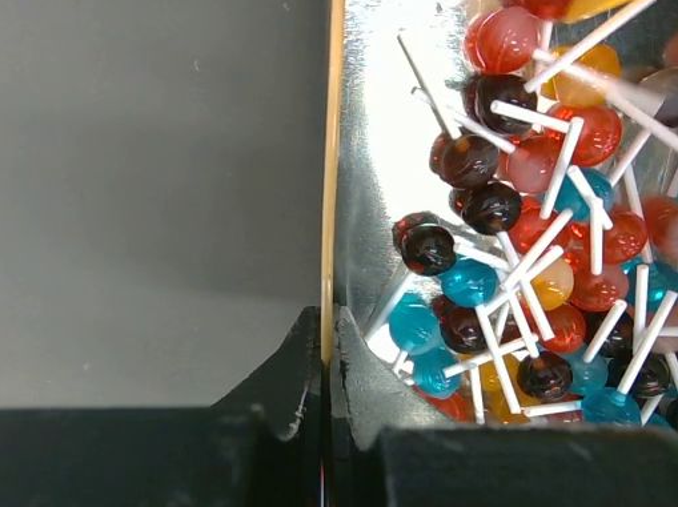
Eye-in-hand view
Operator: How far does the camera sit from point (658, 334)?
Robot: About 147 mm
Operator: How far is point (658, 334) to point (179, 326)?
Robot: About 143 mm
Operator: Who's closer to the camera, point (179, 326) or point (617, 160)?
Robot: Point (617, 160)
Operator: Quick sanity check: point (366, 137) more than 300 mm out from the camera? Yes or no?
Robot: No
Operator: Find the depth of point (477, 95).
Robot: About 130 mm
Operator: Distance of point (437, 105) from the lens?
Robot: About 135 mm
Operator: Camera distance of point (319, 5)?
Robot: About 134 mm
Operator: Please give distance of point (366, 137) from point (617, 160).
Robot: About 65 mm
